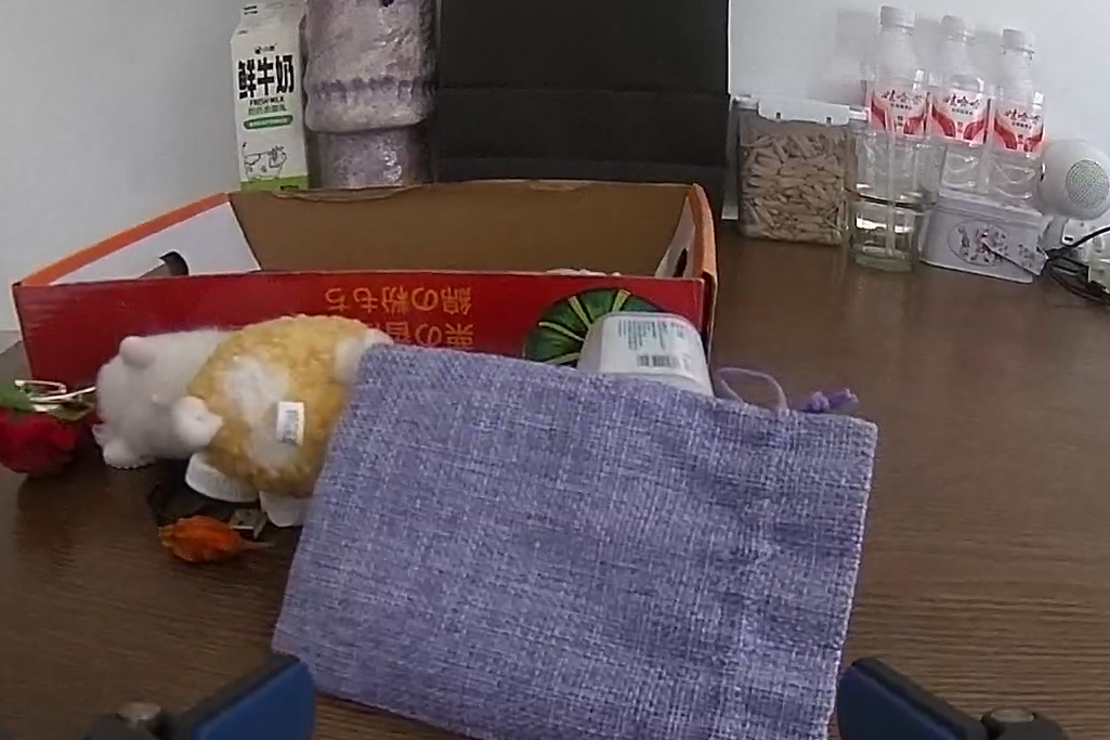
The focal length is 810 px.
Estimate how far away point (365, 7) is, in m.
0.622
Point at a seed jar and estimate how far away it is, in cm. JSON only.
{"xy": [788, 171], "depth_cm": 64.8}
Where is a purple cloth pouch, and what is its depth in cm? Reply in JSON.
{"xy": [589, 545], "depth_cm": 19.9}
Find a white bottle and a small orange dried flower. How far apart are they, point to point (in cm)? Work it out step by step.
White bottle: pixel (649, 346), depth ≈ 24.4 cm
Small orange dried flower: pixel (205, 537), depth ≈ 25.0 cm
Gap in the image plane ≈ 15.9 cm
Depth gap = 25.0 − 24.4 = 0.6 cm
Total distance = √(gap in the image plane² + depth gap²) = √(15.9² + 0.6²) = 15.9 cm
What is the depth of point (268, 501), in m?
0.269
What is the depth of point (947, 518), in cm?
28.4
